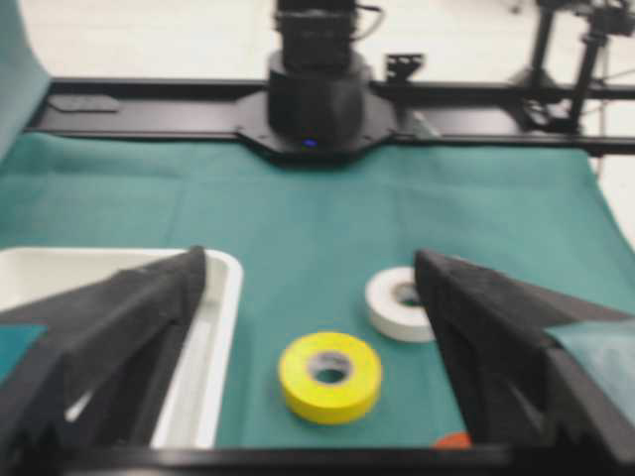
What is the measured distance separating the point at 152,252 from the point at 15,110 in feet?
1.26

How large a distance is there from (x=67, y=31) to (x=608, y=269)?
2.88 meters

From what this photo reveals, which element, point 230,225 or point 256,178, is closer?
point 230,225

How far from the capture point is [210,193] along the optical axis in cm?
70.8

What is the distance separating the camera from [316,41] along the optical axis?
712 millimetres

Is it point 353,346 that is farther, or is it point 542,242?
point 542,242

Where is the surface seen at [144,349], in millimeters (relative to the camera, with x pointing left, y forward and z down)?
(36, 139, 26)

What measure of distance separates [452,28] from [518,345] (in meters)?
3.10

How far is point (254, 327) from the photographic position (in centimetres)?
53.7

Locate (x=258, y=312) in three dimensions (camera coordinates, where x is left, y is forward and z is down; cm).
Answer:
(4.4, 55.2, 7.0)

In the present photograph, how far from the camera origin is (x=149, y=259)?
555 mm

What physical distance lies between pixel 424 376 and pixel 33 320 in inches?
16.64

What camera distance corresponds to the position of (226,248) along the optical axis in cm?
62.8

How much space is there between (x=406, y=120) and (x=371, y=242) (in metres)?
0.27

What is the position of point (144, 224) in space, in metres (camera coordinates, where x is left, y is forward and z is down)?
(0.171, 0.658, -0.009)

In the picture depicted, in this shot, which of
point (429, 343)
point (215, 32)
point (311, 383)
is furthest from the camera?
point (215, 32)

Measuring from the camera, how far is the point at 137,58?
2633 millimetres

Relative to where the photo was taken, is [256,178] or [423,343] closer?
[423,343]

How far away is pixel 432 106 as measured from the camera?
906 mm

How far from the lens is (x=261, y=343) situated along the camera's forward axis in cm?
52.2

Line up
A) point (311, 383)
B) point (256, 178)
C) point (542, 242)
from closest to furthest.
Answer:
1. point (311, 383)
2. point (542, 242)
3. point (256, 178)

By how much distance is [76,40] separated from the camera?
281.5 cm

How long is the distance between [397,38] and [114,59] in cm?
123.0
